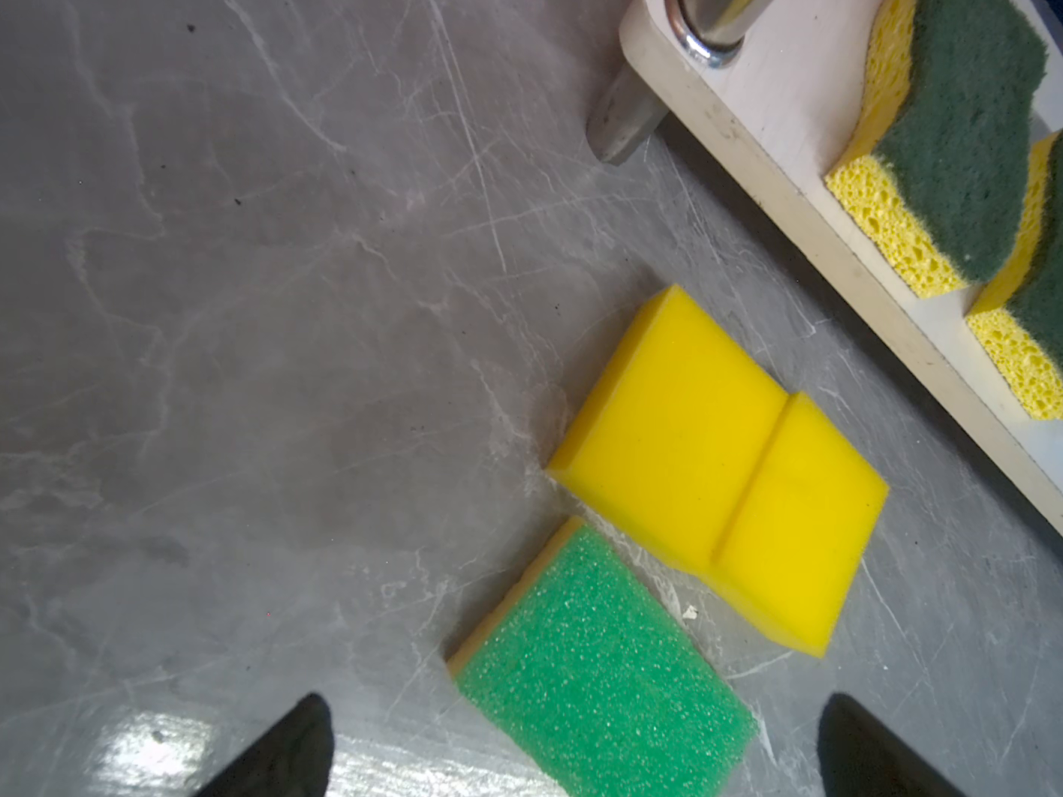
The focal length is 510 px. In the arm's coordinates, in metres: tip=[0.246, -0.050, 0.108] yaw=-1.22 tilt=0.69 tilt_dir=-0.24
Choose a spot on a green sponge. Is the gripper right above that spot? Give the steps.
Green sponge: at (578, 666)
Spot straight below the gripper: (456, 611)
Offset right in the image ≈ 0.039 m
Offset up in the image ≈ -0.018 m
Image right, in the arm's axes = (cos(yaw), sin(yaw)) = (cos(-1.22), sin(-1.22)) = (0.344, -0.939)
Image up, in the arm's axes = (-sin(yaw), cos(yaw)) = (0.939, 0.344)
Move = offset right × image right + offset up × image up = 0.039 × (0.344, -0.939) + (-0.018) × (0.939, 0.344) = (-0.003, -0.043) m
Goal = tip + move = (0.246, -0.050) + (-0.003, -0.043) = (0.243, -0.093) m
Distance to move = √((-0.003)² + (-0.043)²) = 0.043 m
Lined up (within 0.02 m)? 0.043 ≥ 0.02, so no
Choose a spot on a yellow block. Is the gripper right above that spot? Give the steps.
Yellow block: at (713, 463)
Spot straight below the gripper: (456, 611)
Offset right in the image ≈ 0.095 m
Offset up in the image ≈ 0.051 m
Image right, in the arm's axes = (cos(yaw), sin(yaw)) = (cos(-1.22), sin(-1.22)) = (0.344, -0.939)
Image up, in the arm's axes = (-sin(yaw), cos(yaw)) = (0.939, 0.344)
Move = offset right × image right + offset up × image up = 0.095 × (0.344, -0.939) + 0.051 × (0.939, 0.344) = (0.081, -0.072) m
Goal = tip + move = (0.246, -0.050) + (0.081, -0.072) = (0.327, -0.122) m
Distance to move = √(0.081² + (-0.072)²) = 0.108 m
Lined up (within 0.02 m)? 0.108 ≥ 0.02, so no
